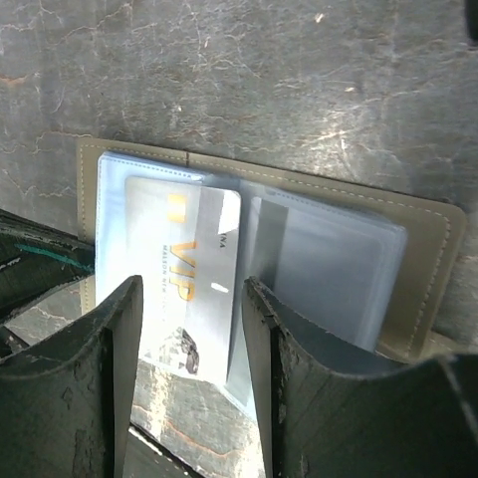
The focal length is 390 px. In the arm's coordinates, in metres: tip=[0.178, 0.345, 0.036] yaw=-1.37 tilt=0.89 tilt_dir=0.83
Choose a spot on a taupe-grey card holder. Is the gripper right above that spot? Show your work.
Taupe-grey card holder: at (434, 224)
Going straight down, the gripper lands at: (207, 279)
Gap right in the image ~ 0.075 m
Gap up in the image ~ 0.028 m
Image right, in the arm's axes = (cos(yaw), sin(yaw)) = (cos(-1.37), sin(-1.37)) = (0.199, -0.980)
Image up, in the arm's axes = (-sin(yaw), cos(yaw)) = (0.980, 0.199)
Move = gap right * image right + gap up * image up = 0.075 * (0.199, -0.980) + 0.028 * (0.980, 0.199) = (0.042, -0.068) m
Goal = tip + move = (0.178, 0.345) + (0.042, -0.068) = (0.220, 0.277) m
Length of the move = sqrt(0.042**2 + (-0.068)**2) = 0.080 m
Lined up (within 0.02 m)? 0.080 >= 0.02, so no
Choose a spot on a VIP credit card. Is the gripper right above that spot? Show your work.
VIP credit card: at (182, 226)
Going straight down, the gripper lands at: (207, 279)
Gap right in the image ~ -0.011 m
Gap up in the image ~ 0.021 m
Image right, in the arm's axes = (cos(yaw), sin(yaw)) = (cos(-1.37), sin(-1.37)) = (0.199, -0.980)
Image up, in the arm's axes = (-sin(yaw), cos(yaw)) = (0.980, 0.199)
Move = gap right * image right + gap up * image up = -0.011 * (0.199, -0.980) + 0.021 * (0.980, 0.199) = (0.018, 0.015) m
Goal = tip + move = (0.178, 0.345) + (0.018, 0.015) = (0.196, 0.360) m
Length of the move = sqrt(0.018**2 + 0.015**2) = 0.023 m
Lined up (within 0.02 m)? 0.023 >= 0.02, so no
